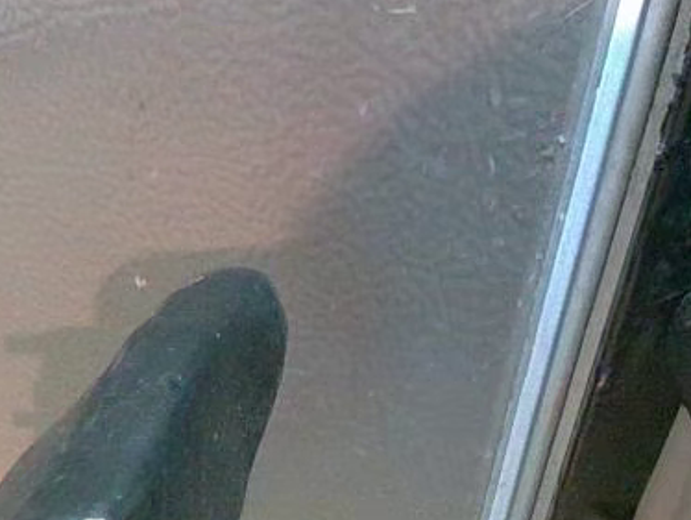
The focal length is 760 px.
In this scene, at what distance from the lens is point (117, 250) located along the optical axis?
0.155m

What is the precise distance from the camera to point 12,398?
19.5 centimetres

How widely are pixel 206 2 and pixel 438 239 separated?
53mm

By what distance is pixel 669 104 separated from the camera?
9.0cm

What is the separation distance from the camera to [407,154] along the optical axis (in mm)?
112

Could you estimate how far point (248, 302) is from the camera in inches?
3.70

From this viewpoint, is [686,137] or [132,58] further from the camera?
[132,58]

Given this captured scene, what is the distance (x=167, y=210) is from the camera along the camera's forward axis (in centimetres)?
14.3

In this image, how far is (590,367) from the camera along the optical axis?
0.113 metres

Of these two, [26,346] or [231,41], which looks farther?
[26,346]

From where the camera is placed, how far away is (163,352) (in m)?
0.076

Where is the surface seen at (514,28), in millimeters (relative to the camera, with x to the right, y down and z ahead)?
(22, -31, 96)

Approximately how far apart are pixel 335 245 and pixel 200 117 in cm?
3.2

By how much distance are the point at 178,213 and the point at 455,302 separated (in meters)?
0.056

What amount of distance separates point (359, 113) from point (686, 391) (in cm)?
6.2

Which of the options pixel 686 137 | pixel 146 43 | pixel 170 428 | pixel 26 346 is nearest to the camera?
pixel 170 428

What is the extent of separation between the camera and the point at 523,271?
111mm

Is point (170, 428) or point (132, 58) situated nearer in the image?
point (170, 428)

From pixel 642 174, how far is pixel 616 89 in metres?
0.012

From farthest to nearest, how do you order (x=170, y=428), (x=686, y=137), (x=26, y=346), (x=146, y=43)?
(x=26, y=346) > (x=146, y=43) > (x=686, y=137) > (x=170, y=428)

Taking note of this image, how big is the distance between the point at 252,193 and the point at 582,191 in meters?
0.058

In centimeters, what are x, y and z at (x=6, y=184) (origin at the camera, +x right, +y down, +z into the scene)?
(-6.9, -1.6, 16.1)

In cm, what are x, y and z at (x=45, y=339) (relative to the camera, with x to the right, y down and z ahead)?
(-6.8, 1.8, 17.9)
